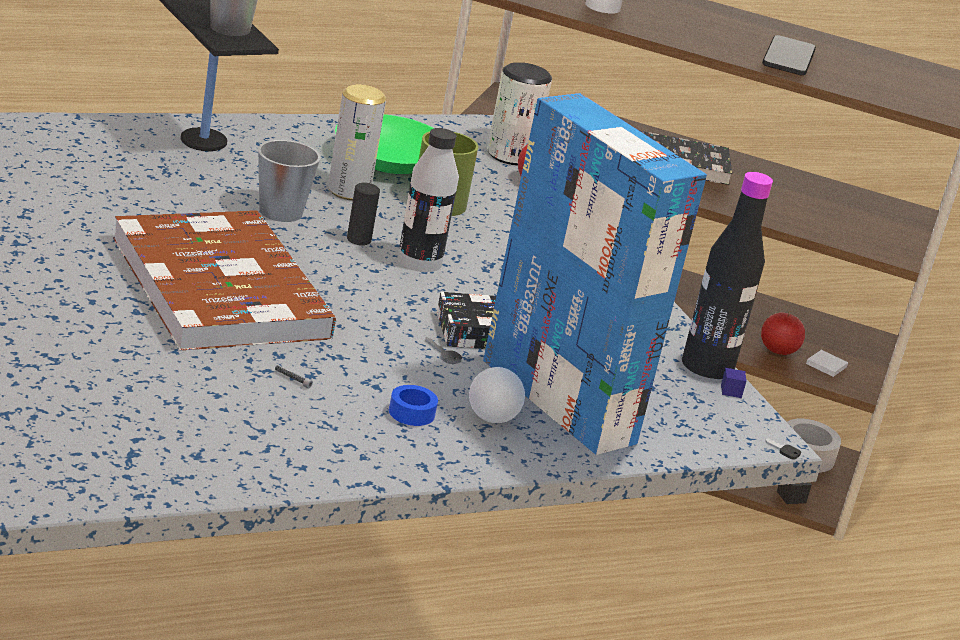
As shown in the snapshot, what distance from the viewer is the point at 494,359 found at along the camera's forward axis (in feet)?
6.634

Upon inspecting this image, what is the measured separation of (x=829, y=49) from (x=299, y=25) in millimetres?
2191

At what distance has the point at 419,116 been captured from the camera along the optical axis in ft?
8.533

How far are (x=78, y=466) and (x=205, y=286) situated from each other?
1.103 ft

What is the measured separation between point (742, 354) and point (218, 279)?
4.842 feet

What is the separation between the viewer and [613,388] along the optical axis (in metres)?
1.876

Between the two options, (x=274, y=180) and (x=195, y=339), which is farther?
(x=274, y=180)

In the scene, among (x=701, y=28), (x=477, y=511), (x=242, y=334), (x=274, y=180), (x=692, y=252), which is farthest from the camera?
(x=692, y=252)

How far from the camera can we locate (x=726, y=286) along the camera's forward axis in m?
2.044

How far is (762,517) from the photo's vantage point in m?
3.374

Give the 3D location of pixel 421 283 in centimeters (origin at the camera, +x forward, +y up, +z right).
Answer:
(217.1, 4.2, -6.7)

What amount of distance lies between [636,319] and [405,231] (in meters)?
0.428

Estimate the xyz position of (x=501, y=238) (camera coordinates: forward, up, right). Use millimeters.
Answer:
(2312, 99, 26)

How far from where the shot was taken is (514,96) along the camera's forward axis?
2.465 meters

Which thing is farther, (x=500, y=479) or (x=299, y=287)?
(x=299, y=287)

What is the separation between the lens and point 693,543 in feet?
10.703

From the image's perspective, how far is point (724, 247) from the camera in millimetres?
2037
